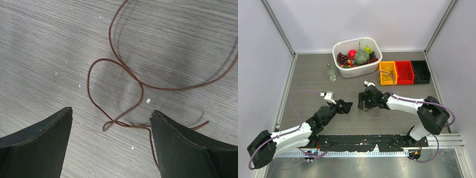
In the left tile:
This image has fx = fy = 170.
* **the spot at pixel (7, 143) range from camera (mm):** 70
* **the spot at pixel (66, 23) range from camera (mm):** 178
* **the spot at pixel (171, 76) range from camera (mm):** 158
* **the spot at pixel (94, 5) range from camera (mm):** 164
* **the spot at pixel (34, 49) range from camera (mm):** 202
